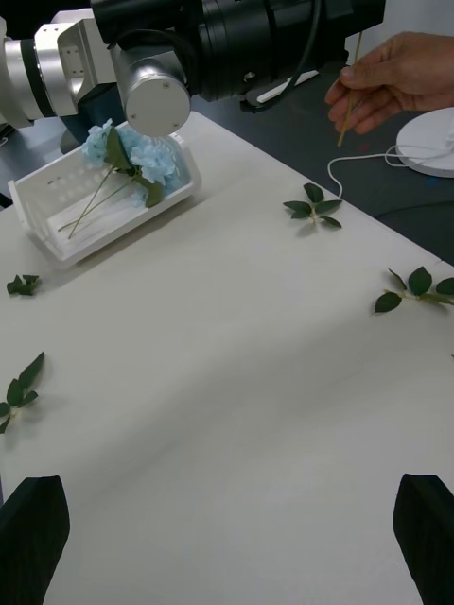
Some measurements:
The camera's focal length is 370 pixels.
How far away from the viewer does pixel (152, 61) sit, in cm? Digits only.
33.6
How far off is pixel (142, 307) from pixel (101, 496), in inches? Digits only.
12.1
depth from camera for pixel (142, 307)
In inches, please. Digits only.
26.2
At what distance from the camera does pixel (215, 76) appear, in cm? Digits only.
36.0
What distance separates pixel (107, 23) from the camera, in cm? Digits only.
32.3
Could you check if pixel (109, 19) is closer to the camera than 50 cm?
yes
